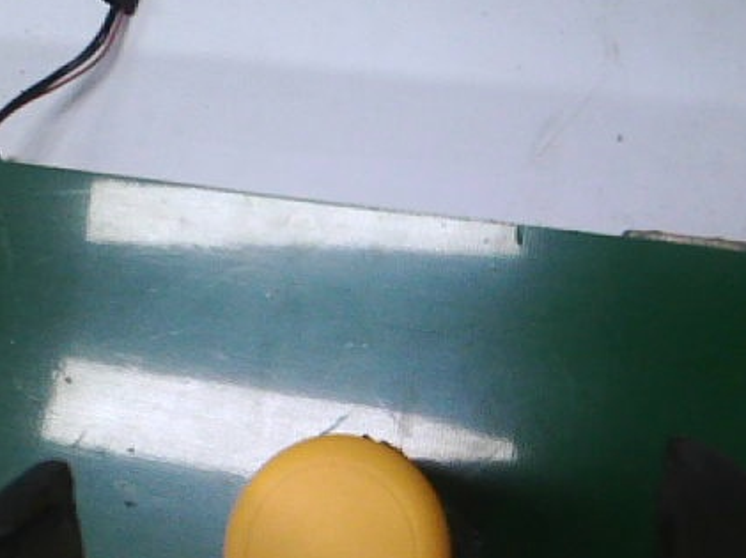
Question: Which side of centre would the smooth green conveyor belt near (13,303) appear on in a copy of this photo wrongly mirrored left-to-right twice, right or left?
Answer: left

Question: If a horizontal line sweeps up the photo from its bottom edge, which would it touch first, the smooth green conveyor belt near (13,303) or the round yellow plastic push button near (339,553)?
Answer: the round yellow plastic push button

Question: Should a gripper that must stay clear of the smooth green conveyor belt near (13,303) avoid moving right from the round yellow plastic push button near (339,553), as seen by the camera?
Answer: no

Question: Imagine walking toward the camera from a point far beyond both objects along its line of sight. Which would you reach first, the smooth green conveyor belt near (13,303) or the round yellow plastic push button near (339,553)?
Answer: the smooth green conveyor belt

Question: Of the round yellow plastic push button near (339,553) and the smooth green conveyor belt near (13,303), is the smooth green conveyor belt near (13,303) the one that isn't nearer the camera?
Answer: yes

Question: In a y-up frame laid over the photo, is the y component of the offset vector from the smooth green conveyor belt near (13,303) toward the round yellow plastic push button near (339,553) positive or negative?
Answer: negative

